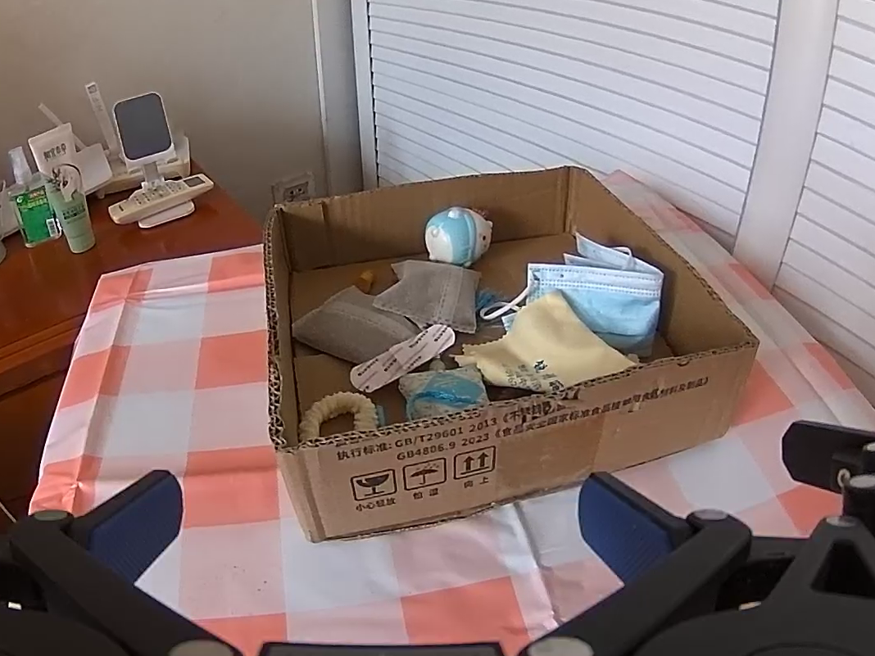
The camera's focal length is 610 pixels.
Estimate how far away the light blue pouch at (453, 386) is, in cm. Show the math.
Actual size ≈ 4.5 cm
Edges: (405, 400), (481, 379)
Size in pixels = √((481 − 405)² + (400 − 379)²) = 79 px
Depth = focal length × actual size / size in pixels = 610 × 4.5 / 79 = 34.7 cm
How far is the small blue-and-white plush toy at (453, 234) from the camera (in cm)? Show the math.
Actual size ≈ 4.9 cm
Edges: (425, 229), (489, 242)
Size in pixels = √((489 − 425)² + (242 − 229)²) = 65 px
Depth = focal length × actual size / size in pixels = 610 × 4.9 / 65 = 46.0 cm
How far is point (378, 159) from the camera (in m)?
1.092
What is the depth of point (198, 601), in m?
0.277
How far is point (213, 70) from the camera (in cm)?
91.8
